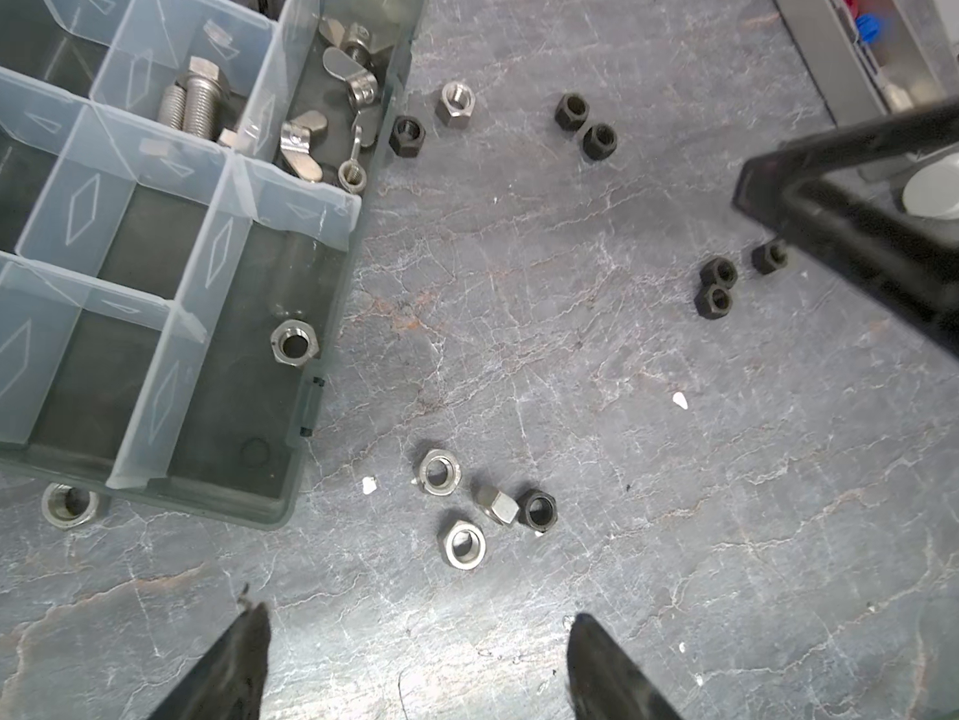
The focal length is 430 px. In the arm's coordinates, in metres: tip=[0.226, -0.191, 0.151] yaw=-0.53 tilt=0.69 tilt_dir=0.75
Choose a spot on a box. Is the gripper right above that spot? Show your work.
Box: at (344, 269)
Where the gripper would land: (350, 537)
Offset right in the image ≈ -0.009 m
Offset up in the image ≈ 0.132 m
Image right, in the arm's axes = (cos(yaw), sin(yaw)) = (cos(-0.53), sin(-0.53)) = (0.863, -0.506)
Image up, in the arm's axes = (-sin(yaw), cos(yaw)) = (0.506, 0.863)
Move = offset right × image right + offset up × image up = -0.009 × (0.863, -0.506) + 0.132 × (0.506, 0.863) = (0.059, 0.118) m
New position = tip + move = (0.226, -0.191) + (0.059, 0.118) = (0.285, -0.073) m
Distance to move = √(0.059² + 0.118²) = 0.132 m
Lined up (within 0.02 m)? 0.132 ≥ 0.02, so no
